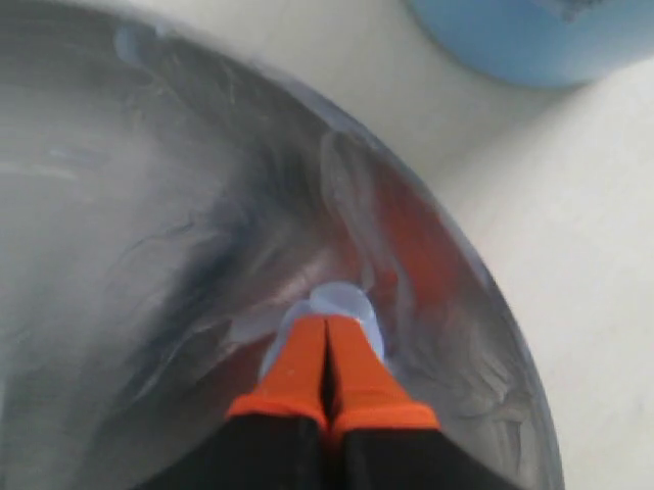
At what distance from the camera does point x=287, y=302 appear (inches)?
That's 4.9 in.

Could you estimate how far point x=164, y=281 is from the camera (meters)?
I'd say 0.120 m.

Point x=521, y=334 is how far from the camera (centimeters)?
Estimated at 12.4 cm.

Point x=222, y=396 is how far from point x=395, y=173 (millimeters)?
Straight line: 69 mm.

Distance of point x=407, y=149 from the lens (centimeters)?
Looks like 13.1 cm.

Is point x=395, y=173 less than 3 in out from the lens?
no

